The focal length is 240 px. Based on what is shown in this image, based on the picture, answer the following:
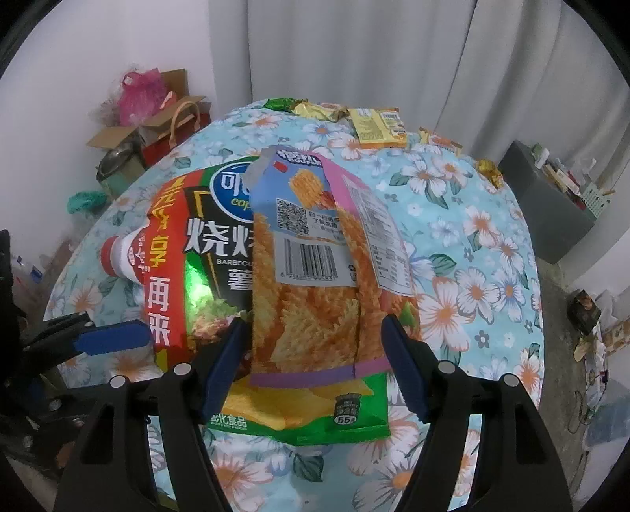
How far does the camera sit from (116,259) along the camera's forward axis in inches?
6.29

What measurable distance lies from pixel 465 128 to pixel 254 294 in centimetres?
111.8

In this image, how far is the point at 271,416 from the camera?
12.1cm

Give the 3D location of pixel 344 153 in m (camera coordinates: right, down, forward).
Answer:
(0.043, -0.149, 0.312)

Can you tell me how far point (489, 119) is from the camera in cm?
71.8

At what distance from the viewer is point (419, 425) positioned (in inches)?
5.71

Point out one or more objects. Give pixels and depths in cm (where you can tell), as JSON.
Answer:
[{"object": "floral tablecloth", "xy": [473, 284], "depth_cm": 21.6}, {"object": "dark cabinet", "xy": [551, 205]}, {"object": "smaller orange chip bag", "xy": [315, 292], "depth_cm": 13.0}]

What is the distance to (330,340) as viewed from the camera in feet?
0.399

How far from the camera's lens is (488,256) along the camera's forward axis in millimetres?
239

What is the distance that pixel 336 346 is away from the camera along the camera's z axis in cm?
12.2

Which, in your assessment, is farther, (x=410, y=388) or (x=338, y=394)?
(x=338, y=394)

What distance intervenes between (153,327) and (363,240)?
148 millimetres

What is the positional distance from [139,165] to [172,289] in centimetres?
109.9

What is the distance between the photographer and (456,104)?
28.89 inches

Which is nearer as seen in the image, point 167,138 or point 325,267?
point 325,267

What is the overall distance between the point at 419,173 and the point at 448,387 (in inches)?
11.68

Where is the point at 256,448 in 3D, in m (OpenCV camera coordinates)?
(-0.040, 0.130, 0.130)

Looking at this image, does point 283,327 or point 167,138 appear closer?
point 283,327
